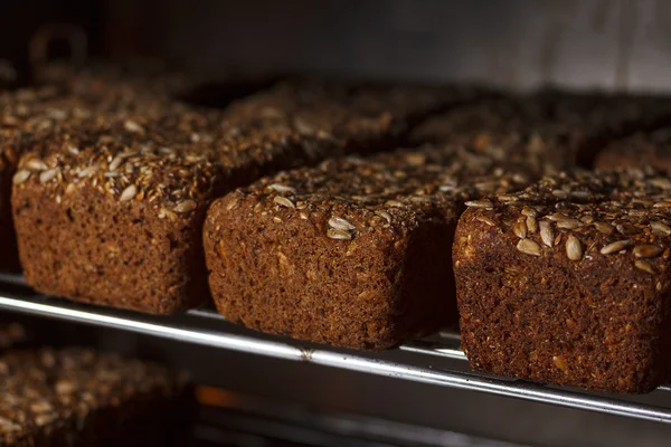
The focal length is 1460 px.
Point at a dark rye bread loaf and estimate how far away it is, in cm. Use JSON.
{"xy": [160, 195], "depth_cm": 64.5}
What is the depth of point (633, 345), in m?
0.574
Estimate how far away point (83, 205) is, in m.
0.659
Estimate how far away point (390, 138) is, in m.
0.790
